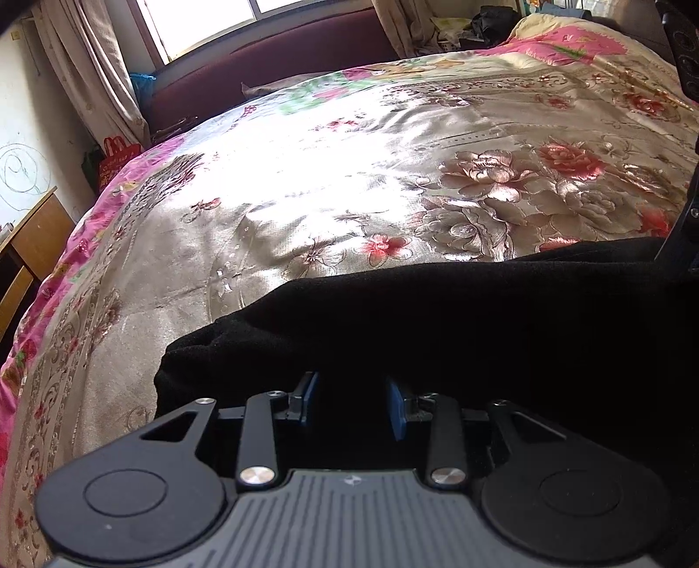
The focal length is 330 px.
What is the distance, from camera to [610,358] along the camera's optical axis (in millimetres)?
111

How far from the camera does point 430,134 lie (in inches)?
15.32

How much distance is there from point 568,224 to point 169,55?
248.2 centimetres

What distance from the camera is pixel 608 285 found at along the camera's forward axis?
115mm

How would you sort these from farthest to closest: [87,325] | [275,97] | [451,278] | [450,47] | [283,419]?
[450,47] > [275,97] > [87,325] > [451,278] > [283,419]

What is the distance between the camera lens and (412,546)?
0.132 ft

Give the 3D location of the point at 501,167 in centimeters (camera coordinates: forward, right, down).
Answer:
(30.2, 16.2, -14.6)

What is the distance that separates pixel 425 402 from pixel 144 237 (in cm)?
40.5

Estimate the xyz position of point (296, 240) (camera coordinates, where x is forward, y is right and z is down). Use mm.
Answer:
(272, -47, -54)

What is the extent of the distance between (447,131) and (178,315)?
39.5 cm

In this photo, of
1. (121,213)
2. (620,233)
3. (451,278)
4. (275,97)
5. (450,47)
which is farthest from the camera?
(450,47)

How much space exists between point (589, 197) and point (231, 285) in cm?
33.9

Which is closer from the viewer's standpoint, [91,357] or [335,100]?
[91,357]

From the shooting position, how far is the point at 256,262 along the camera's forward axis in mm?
266

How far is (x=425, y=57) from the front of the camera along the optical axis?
0.853 meters

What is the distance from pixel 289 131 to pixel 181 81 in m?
1.730

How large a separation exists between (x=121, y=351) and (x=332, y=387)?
0.225m

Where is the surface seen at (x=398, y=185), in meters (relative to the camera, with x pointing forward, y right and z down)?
(0.312, 0.047, -0.119)

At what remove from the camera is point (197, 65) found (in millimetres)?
1492

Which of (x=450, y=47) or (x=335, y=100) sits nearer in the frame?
(x=335, y=100)

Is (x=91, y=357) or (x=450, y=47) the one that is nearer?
(x=91, y=357)

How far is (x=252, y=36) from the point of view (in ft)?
4.826

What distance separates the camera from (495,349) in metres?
0.135
